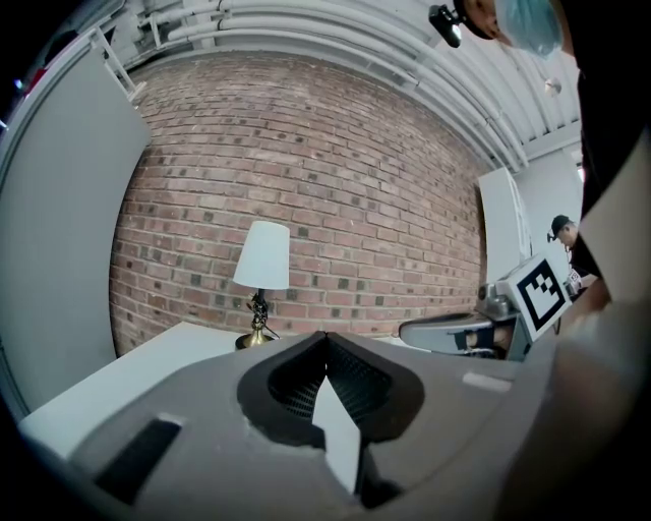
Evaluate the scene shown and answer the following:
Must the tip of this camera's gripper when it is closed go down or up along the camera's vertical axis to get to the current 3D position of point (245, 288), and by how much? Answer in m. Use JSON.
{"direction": "down", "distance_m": 0.062}

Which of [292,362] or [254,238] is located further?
[254,238]

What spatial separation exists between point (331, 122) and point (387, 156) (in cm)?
33.7

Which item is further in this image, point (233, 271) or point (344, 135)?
point (344, 135)

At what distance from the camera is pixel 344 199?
61.8 cm

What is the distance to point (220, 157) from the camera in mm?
495

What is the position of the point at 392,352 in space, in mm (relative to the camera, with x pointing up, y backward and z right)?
(-54, -73, 37)

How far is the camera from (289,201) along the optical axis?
560 mm

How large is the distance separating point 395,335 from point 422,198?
28.75 inches

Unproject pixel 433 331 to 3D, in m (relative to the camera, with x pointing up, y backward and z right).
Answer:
(-0.076, -0.127, 0.109)

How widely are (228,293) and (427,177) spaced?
117.4 cm

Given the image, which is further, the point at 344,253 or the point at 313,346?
the point at 344,253

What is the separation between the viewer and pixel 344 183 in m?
0.623

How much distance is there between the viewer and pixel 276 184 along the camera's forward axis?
550 millimetres

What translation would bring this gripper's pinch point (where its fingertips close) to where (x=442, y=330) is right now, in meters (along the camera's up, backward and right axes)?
(-0.020, -0.012, 0.108)

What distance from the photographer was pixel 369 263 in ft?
2.070

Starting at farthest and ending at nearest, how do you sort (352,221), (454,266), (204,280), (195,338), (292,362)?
(454,266) → (352,221) → (204,280) → (195,338) → (292,362)

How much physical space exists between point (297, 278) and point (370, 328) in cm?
38.4

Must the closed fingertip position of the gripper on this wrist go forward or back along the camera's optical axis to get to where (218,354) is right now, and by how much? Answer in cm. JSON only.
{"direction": "forward", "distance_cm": 21.9}

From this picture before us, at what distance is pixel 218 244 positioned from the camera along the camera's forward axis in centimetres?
48.8

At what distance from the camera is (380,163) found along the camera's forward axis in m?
0.681

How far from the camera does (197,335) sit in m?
0.383

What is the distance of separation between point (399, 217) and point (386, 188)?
0.497 feet

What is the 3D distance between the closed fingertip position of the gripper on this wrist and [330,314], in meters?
0.499

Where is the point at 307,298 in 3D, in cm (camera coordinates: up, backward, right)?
(-15.9, -55.8, -6.7)

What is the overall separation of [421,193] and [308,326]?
878 millimetres

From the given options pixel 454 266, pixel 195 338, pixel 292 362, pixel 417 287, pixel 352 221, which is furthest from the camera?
pixel 454 266
